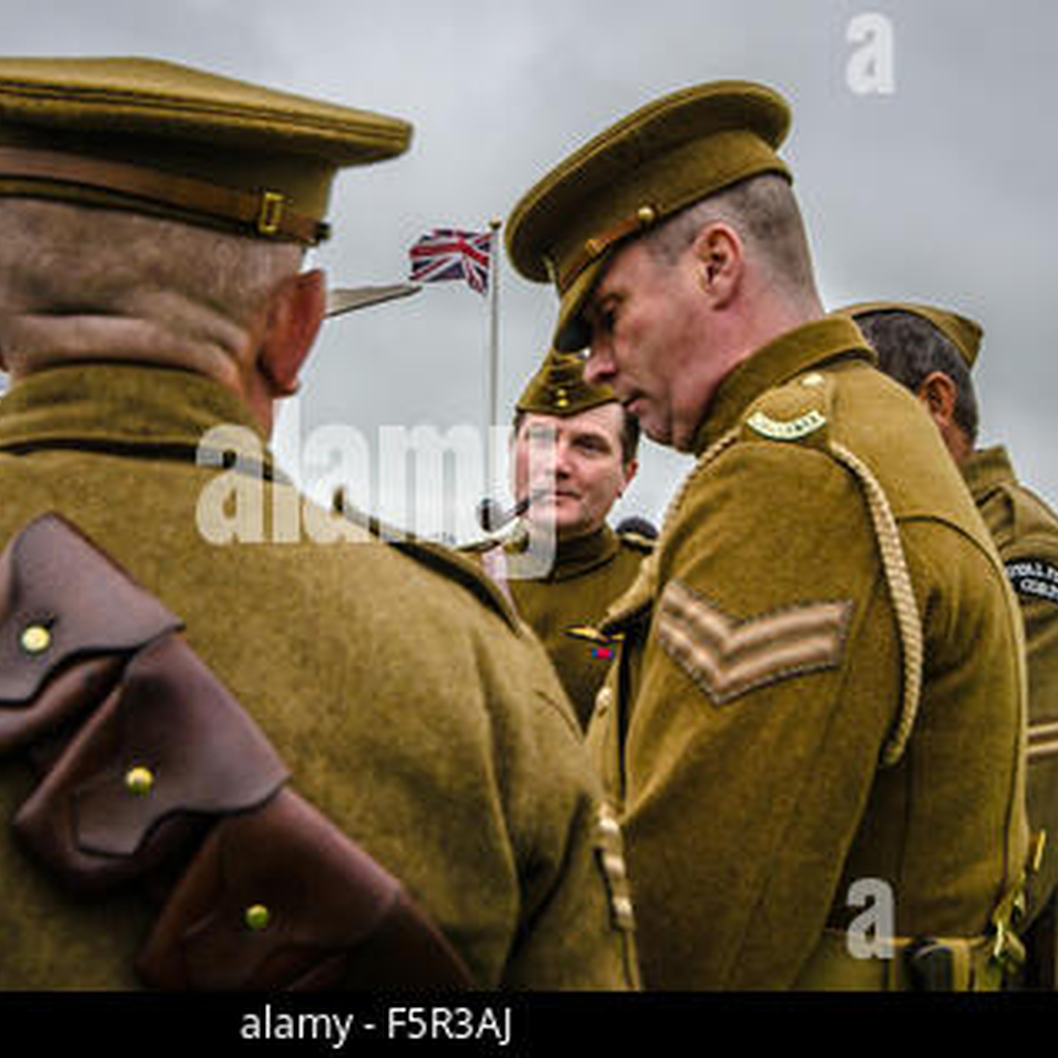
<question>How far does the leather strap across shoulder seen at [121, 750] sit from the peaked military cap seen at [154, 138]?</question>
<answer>Estimated: 36 centimeters.</answer>
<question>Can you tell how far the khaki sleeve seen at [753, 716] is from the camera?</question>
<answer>The camera is 97 centimeters from the khaki sleeve seen at [753, 716].</answer>
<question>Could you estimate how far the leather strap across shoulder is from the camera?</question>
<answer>Estimated at 66 centimeters.</answer>
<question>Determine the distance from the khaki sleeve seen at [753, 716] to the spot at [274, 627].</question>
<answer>Best guess: 42 centimeters.</answer>
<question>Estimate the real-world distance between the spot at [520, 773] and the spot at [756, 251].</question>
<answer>About 66 centimeters apart.</answer>
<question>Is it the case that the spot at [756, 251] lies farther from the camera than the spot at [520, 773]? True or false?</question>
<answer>True.</answer>
